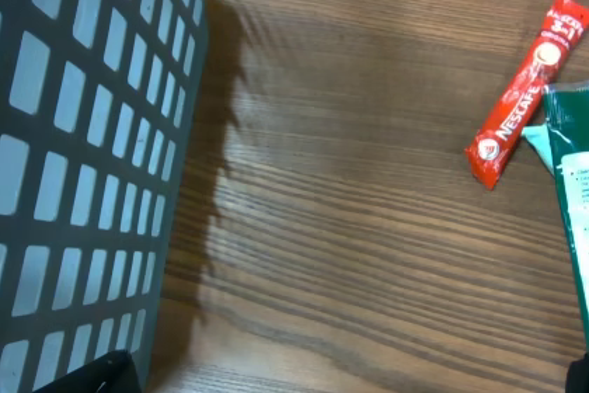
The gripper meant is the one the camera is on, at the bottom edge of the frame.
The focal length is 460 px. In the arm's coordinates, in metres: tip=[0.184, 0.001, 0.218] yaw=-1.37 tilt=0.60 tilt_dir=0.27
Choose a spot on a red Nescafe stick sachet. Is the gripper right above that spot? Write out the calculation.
Red Nescafe stick sachet: pixel (570, 17)
Spot straight below the gripper: (375, 306)
Error right in the picture: about 0.144 m
Error up in the picture: about 0.212 m
Picture right, in the arm's axes = (cos(yaw), sin(yaw)) = (cos(-1.37), sin(-1.37)) = (0.199, -0.980)
Picture up, in the arm's axes = (-sin(yaw), cos(yaw)) = (0.980, 0.199)
Move = error right * picture right + error up * picture up = 0.144 * (0.199, -0.980) + 0.212 * (0.980, 0.199) = (0.236, -0.099) m
Goal = tip + move = (0.184, 0.001) + (0.236, -0.099) = (0.420, -0.098) m
Distance to move = sqrt(0.236^2 + (-0.099)^2) = 0.256 m
Lined up (within 0.02 m)? 0.256 >= 0.02, so no
